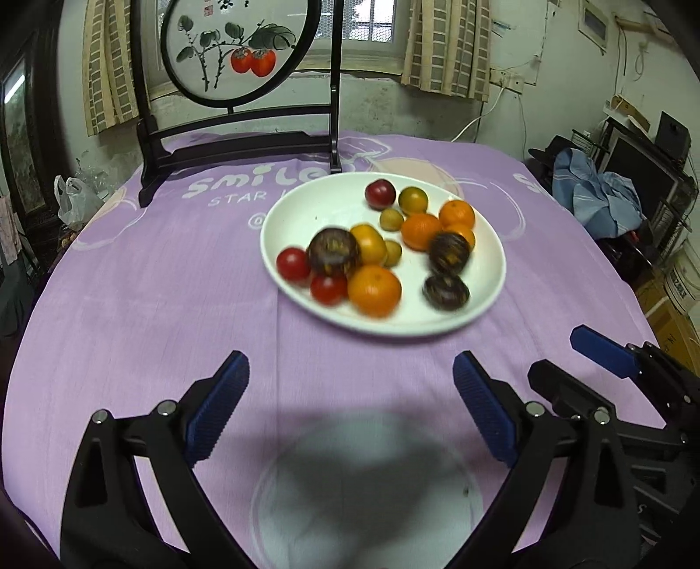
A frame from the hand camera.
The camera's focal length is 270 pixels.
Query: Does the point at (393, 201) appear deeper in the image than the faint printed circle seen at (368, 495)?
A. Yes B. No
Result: A. Yes
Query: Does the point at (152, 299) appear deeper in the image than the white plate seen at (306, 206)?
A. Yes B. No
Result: B. No
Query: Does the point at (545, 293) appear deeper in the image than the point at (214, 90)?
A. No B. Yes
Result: A. No
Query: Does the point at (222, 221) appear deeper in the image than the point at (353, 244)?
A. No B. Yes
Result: B. Yes
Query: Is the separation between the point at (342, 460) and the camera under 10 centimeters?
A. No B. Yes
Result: A. No
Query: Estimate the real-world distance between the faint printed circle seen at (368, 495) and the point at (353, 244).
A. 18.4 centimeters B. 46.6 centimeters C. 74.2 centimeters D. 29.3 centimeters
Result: A. 18.4 centimeters
